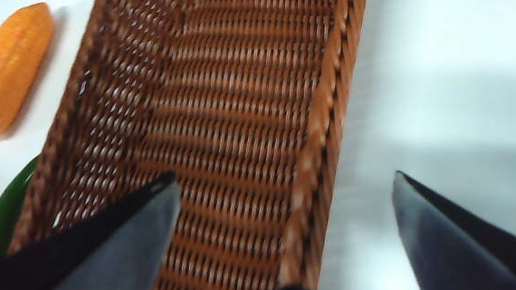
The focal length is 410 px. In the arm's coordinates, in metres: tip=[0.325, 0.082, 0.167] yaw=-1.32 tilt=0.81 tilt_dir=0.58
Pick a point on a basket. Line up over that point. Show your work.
Basket: pixel (233, 95)
Where the gripper would land: (360, 238)
Gap right in the image ≈ -0.084 m
Gap up in the image ≈ 0.097 m
Image right, in the arm's axes = (cos(yaw), sin(yaw)) = (cos(-1.32), sin(-1.32)) = (0.248, -0.969)
Image up, in the arm's axes = (-sin(yaw), cos(yaw)) = (0.969, 0.248)
Move = gap right × image right + gap up × image up = -0.084 × (0.248, -0.969) + 0.097 × (0.969, 0.248) = (0.073, 0.105) m
Goal = tip + move = (0.325, 0.082) + (0.073, 0.105) = (0.398, 0.187) m
Length of the move = √(0.073² + 0.105²) = 0.128 m
Lined up already (within 0.02 m)? 0.128 ≥ 0.02, so no
